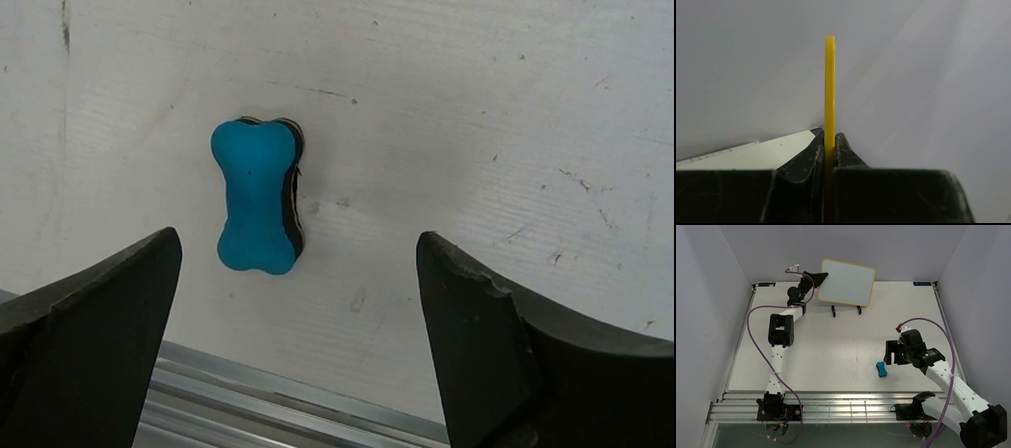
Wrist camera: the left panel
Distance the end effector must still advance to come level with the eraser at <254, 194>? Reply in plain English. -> Something like 54 mm.
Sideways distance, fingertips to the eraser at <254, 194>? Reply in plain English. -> Best guess: 22 mm to the left.
